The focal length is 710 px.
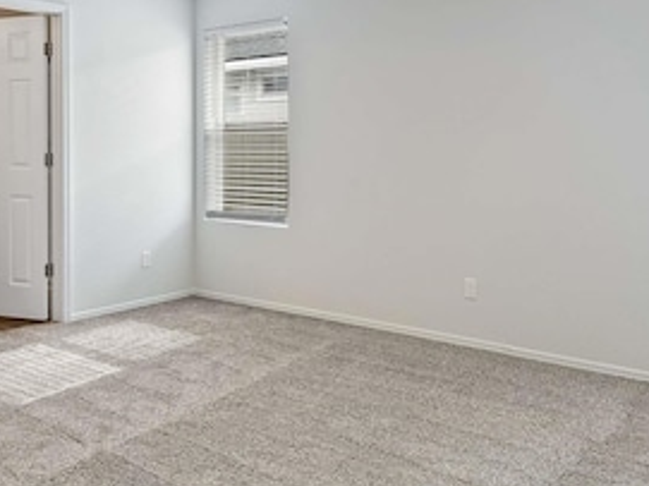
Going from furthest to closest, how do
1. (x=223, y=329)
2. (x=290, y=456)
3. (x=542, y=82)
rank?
(x=223, y=329) > (x=542, y=82) > (x=290, y=456)

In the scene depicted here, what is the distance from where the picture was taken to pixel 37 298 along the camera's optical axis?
5.30m

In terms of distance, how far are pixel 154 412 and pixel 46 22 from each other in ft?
9.84

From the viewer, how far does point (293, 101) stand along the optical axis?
521 cm

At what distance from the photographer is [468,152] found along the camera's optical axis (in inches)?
170

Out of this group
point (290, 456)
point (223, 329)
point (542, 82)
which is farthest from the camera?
point (223, 329)

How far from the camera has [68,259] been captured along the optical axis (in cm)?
519

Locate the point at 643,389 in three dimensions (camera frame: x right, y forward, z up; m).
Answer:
(1.63, 3.66, -0.73)

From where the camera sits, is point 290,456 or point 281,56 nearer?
point 290,456

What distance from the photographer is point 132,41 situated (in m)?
5.36

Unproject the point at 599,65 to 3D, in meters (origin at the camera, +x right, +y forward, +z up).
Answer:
(1.51, 3.71, 0.97)

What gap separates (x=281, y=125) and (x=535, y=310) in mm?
2344

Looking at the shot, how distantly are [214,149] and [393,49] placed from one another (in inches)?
75.7

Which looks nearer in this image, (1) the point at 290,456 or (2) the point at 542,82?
(1) the point at 290,456

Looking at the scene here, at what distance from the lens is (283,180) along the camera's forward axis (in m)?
5.38

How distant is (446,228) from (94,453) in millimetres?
2393

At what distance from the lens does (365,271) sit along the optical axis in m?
4.93

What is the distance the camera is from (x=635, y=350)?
3794 millimetres

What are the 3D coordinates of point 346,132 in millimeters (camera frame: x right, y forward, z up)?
(158, 4919, 786)

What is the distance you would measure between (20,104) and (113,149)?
0.71 meters

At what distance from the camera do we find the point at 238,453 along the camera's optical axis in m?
3.04

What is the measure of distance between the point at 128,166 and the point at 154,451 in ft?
9.50

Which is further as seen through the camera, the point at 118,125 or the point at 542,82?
the point at 118,125
